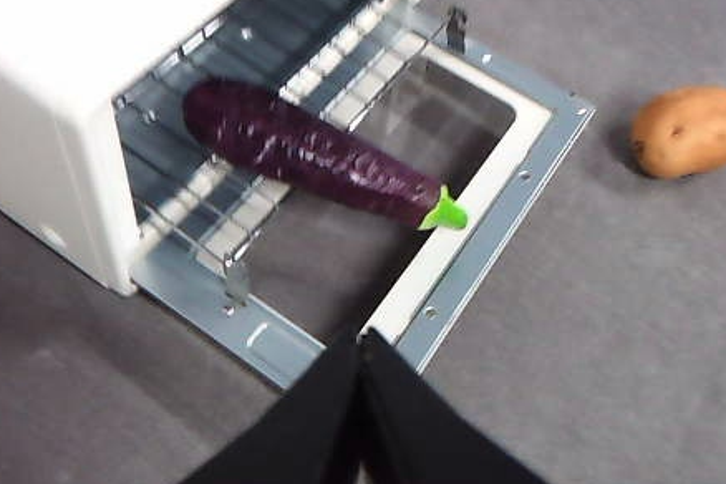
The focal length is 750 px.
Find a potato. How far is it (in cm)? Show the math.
Position in the image: (692, 130)
Edges: (684, 86), (705, 172)
Size in pixels = √((705 − 684)² + (172 − 86)²) = 89 px
Physical size ≈ 6.2 cm
Distance = focal length × physical size / size in pixels = 750 × 6.2 / 89 = 52.2 cm
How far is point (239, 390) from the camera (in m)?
0.435
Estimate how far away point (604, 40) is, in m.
0.625
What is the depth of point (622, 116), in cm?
58.5
